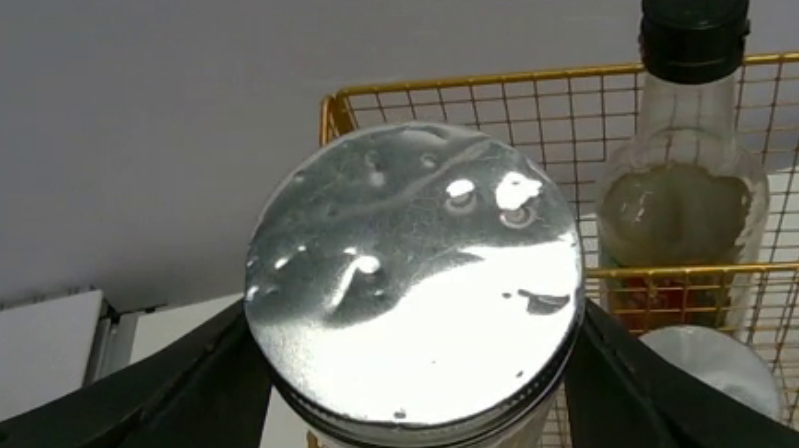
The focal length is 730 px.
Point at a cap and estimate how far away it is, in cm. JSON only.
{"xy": [694, 30], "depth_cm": 20.9}
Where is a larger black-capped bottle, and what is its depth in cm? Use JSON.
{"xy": [681, 190], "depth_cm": 25.9}
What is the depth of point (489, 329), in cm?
11.5
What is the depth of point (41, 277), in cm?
57.1
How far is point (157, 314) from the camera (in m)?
0.565
